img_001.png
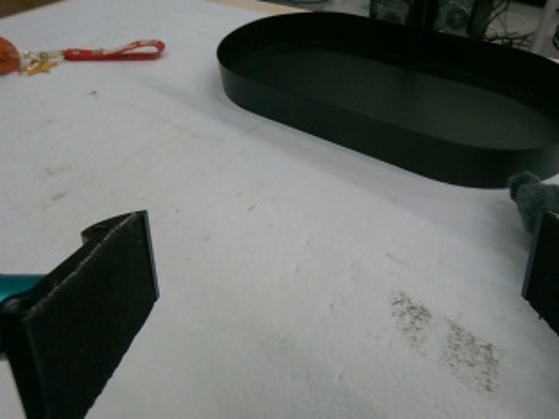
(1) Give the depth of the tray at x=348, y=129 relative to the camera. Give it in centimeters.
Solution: 26.1 cm.
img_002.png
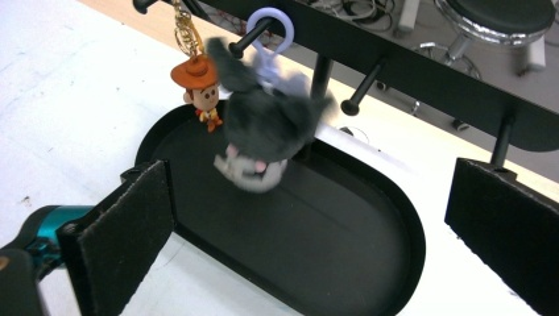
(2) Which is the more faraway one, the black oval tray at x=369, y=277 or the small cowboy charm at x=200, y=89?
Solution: The black oval tray.
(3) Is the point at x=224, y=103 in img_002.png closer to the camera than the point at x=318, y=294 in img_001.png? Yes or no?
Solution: No.
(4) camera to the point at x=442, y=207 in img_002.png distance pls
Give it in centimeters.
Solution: 30.9 cm.
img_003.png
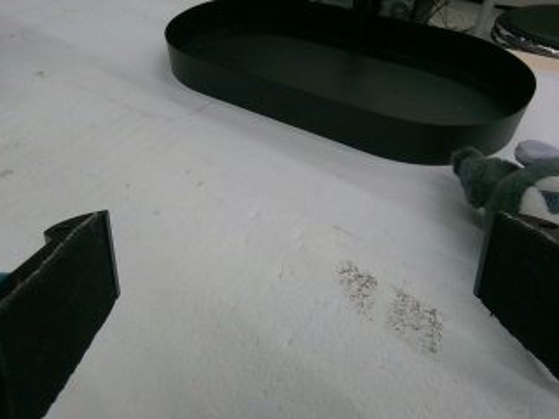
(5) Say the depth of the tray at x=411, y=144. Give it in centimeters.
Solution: 23.6 cm.
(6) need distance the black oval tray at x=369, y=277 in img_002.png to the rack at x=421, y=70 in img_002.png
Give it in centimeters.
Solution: 20.9 cm.
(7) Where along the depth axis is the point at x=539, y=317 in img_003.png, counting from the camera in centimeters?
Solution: 7.9 cm.
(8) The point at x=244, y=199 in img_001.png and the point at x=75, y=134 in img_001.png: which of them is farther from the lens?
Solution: The point at x=75, y=134 in img_001.png.
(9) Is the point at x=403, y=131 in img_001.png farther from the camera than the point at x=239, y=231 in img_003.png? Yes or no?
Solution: Yes.
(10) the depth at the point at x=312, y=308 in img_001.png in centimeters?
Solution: 18.2 cm.
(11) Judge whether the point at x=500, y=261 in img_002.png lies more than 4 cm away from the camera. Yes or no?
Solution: Yes.
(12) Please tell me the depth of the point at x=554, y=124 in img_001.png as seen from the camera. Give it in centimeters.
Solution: 27.5 cm.
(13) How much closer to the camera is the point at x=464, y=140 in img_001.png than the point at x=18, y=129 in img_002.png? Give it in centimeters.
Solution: 5.8 cm.
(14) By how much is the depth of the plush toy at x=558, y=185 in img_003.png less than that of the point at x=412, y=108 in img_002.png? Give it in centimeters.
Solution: 99.4 cm.
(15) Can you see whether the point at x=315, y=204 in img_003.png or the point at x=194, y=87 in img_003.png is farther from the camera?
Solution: The point at x=194, y=87 in img_003.png.
